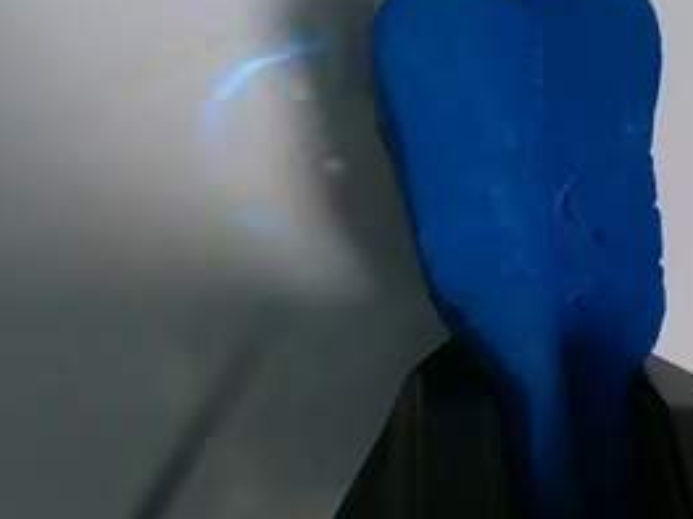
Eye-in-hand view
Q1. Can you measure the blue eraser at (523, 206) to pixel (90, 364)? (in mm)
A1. 71

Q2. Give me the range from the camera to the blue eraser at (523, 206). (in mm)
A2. 121

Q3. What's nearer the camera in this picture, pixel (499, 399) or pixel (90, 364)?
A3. pixel (499, 399)

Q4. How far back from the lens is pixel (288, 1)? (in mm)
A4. 156

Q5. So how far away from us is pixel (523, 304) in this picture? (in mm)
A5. 117

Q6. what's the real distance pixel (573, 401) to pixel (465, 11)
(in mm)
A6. 47

